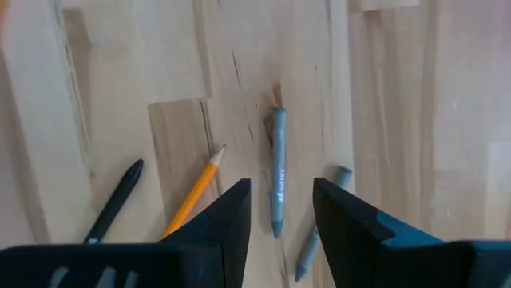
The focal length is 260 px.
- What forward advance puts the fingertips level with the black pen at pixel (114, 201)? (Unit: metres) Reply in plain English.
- To be level with the black pen at pixel (114, 201), the gripper must still advance 0.053 m.
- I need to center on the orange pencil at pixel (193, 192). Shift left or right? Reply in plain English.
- Compared with the jaws, the orange pencil at pixel (193, 192) is off to the left.
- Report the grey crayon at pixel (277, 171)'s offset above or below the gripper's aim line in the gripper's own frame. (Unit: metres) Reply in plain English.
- For the arm to point straight at the grey crayon at pixel (277, 171), its up/down shift in the gripper's own frame is 0.021 m down.
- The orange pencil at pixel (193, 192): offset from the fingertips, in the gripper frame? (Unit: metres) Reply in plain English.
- In the end effector's own frame, reaching the orange pencil at pixel (193, 192) takes a move of 0.055 m to the left, 0.035 m down and 0.055 m forward.
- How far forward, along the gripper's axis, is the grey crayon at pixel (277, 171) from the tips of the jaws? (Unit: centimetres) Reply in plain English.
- In the gripper's forward direction, the gap from the tips to the grey crayon at pixel (277, 171) measures 5.9 cm.
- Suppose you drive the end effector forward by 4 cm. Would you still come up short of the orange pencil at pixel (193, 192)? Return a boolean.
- true
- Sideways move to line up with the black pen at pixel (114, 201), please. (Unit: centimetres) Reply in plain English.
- The left/right displacement of the black pen at pixel (114, 201) relative to the tool tip is 10.9 cm to the left.
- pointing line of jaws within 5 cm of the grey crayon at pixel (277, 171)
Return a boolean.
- true
